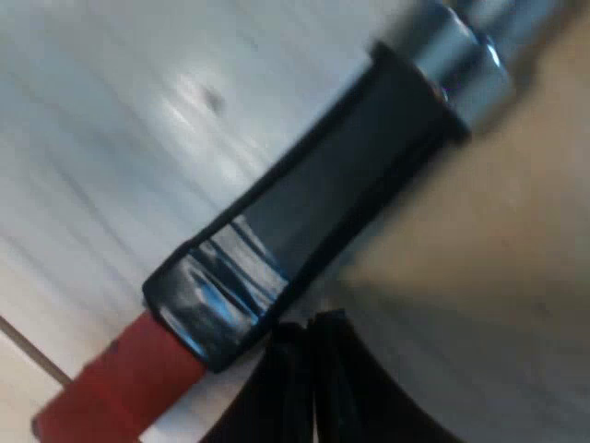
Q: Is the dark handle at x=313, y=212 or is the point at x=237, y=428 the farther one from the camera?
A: dark handle at x=313, y=212
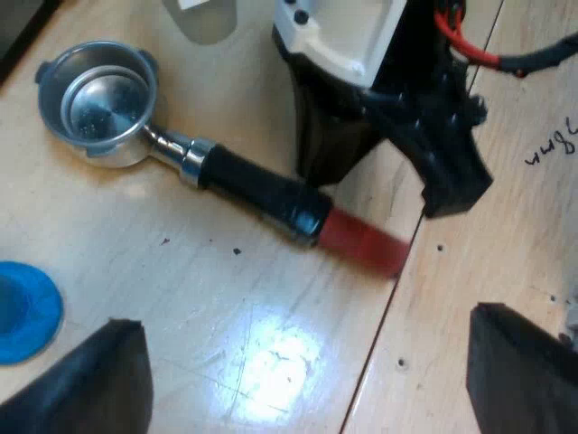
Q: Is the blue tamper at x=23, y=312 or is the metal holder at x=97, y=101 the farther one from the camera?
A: metal holder
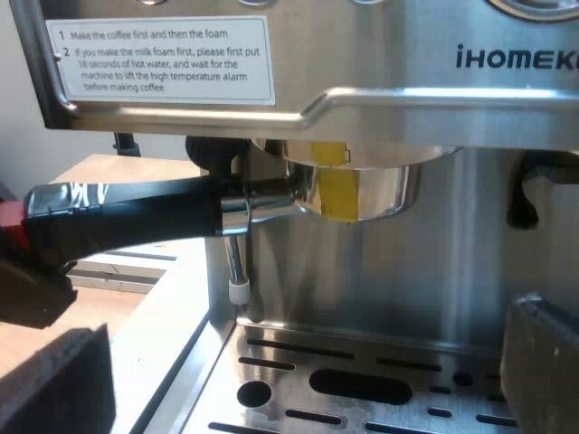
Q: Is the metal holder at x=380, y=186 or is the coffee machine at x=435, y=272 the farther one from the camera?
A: coffee machine
